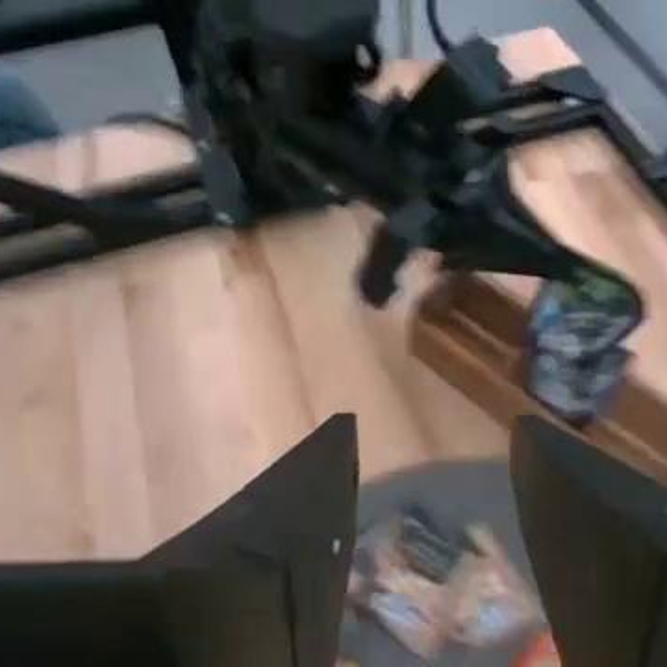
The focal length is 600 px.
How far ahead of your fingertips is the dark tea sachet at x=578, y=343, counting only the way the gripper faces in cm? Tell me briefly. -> Something like 27.6 cm.
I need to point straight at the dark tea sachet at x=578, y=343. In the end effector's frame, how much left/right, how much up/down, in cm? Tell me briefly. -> You'd move 11.8 cm right and 8.8 cm down.
